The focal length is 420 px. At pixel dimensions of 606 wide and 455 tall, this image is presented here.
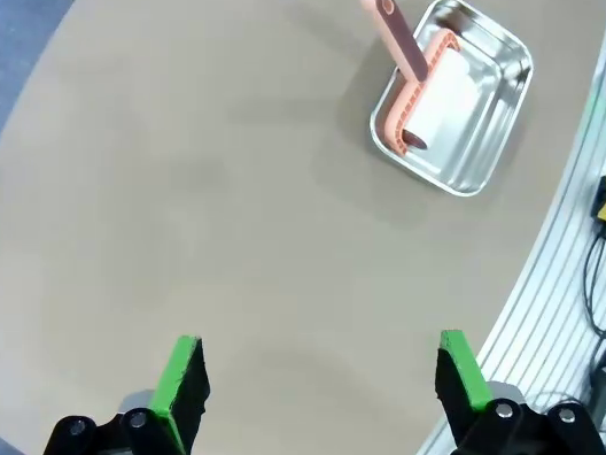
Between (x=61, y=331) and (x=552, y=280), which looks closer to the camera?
(x=61, y=331)

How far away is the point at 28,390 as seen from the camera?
15.36 inches

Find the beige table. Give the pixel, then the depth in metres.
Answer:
(179, 176), 0.395 metres

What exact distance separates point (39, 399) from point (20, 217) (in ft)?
0.69

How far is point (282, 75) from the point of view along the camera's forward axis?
0.40 m

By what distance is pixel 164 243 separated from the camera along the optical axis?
39.7 cm

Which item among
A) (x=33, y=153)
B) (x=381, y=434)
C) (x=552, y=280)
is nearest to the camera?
(x=33, y=153)

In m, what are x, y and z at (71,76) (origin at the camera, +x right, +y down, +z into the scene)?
(-0.247, -0.160, 0.378)

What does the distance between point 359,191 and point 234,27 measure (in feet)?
0.70

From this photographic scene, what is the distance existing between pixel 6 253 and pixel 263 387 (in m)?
0.32

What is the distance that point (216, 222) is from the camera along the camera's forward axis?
40.1 centimetres

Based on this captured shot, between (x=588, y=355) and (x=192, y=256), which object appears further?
(x=588, y=355)

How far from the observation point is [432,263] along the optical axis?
423 millimetres

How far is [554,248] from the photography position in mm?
593

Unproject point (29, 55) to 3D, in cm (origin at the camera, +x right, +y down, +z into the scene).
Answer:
(-97.2, -60.4, 116.3)

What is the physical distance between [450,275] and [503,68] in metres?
0.24

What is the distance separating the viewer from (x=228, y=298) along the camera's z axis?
0.41 metres

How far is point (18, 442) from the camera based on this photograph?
391 mm
